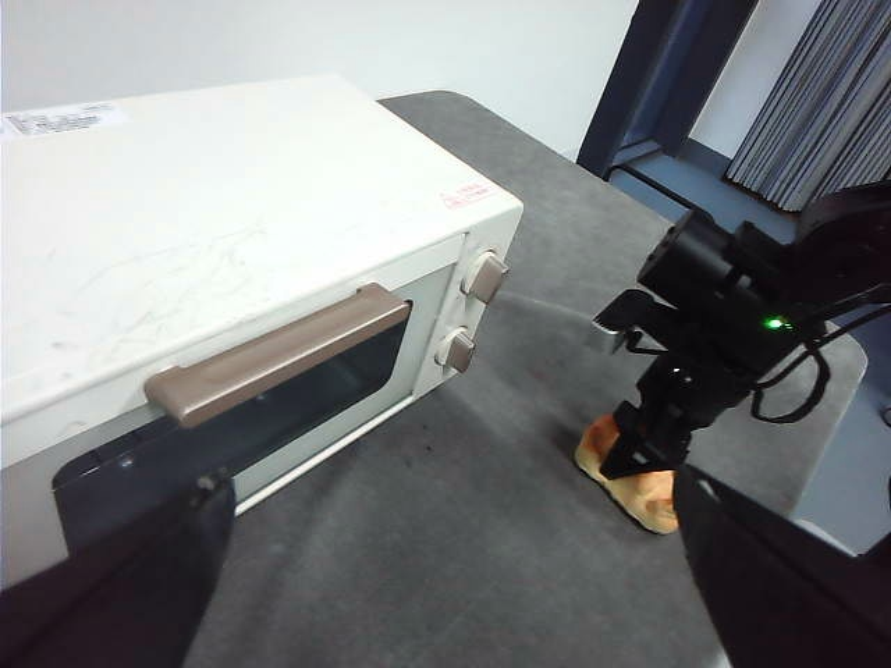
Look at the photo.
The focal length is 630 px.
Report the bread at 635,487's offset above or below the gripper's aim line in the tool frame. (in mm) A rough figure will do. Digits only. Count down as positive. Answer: 223
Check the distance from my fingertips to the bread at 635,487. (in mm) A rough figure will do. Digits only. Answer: 422
